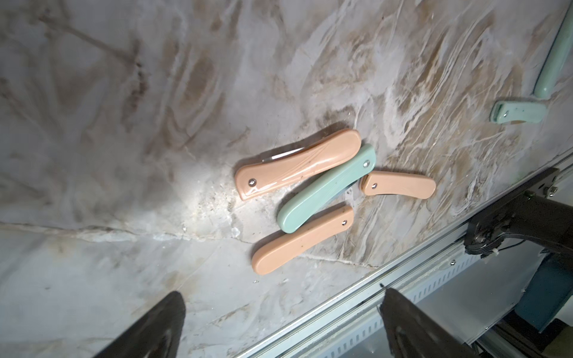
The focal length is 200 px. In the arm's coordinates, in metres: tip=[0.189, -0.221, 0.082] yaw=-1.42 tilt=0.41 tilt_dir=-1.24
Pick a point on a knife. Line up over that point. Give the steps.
Knife: pixel (287, 168)
Going straight down, the gripper lands at: (246, 221)
Gap right in the image ≈ 0.029 m
Gap up in the image ≈ 0.040 m
Image right, in the arm's axes = (cos(yaw), sin(yaw)) = (cos(-1.42), sin(-1.42)) = (0.150, -0.989)
Image up, in the arm's axes = (-sin(yaw), cos(yaw)) = (0.989, 0.150)
Move = gap right × image right + gap up × image up = 0.029 × (0.150, -0.989) + 0.040 × (0.989, 0.150) = (0.044, -0.023) m
New position = tip + move = (0.189, -0.221) + (0.044, -0.023) = (0.233, -0.244) m
Length of the move = √(0.044² + (-0.023)²) = 0.050 m
Lined up before moving (within 0.02 m)? 0.050 ≥ 0.02, so no
